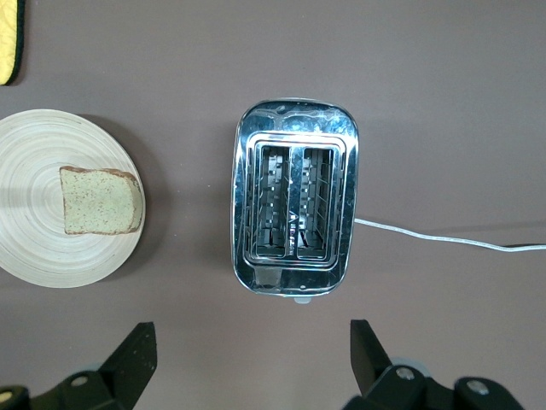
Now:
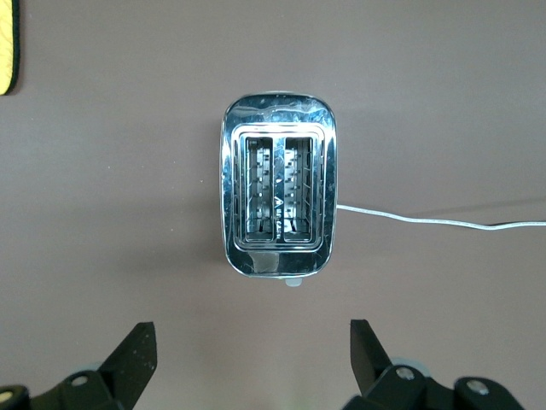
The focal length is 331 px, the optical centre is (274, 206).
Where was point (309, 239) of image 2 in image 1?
[323, 257]
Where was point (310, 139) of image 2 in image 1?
[329, 150]
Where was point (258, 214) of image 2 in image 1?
[268, 224]
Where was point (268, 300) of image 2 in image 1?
[272, 313]
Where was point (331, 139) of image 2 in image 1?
[353, 152]
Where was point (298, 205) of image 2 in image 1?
[310, 217]
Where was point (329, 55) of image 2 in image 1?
[350, 61]
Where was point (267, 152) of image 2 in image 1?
[280, 159]
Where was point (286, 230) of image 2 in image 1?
[298, 245]
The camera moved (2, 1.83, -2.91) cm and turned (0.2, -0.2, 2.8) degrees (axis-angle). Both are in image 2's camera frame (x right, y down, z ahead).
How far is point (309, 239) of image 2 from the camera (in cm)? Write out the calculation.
Same point in image 1: (323, 257)
Lens distortion: small
Corrected for the turn = (323, 257) rotated by (-0.2, 0.2, -2.8) degrees = (327, 256)
Disparity in x = 327 − 309 = 18 px
Pixels from centre = 327 − 274 = 53 px
Depth = (focal length × move right − pixels from centre × move ahead) ÷ disparity = (331 × 2 − 53 × (-2.91)) ÷ 18 = (662 − (-154.23)) ÷ 18 = 816.23 ÷ 18 = 45.3 cm
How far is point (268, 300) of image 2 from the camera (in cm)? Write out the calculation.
Same point in image 1: (272, 313)
Lens distortion: small
Corrected for the turn = (272, 313) rotated by (-0.2, 0.2, -2.8) degrees = (278, 314)
Disparity in y = 314 − 300 = 14 px
Pixels from centre = 314 − 206 = 108 px
Depth = (focal length × move down − pixels from centre × move ahead) ÷ disparity = (331 × 1.83 − 108 × (-2.91)) ÷ 14 = (605.73 − (-314.28)) ÷ 14 = 920.01 ÷ 14 = 65.7 cm
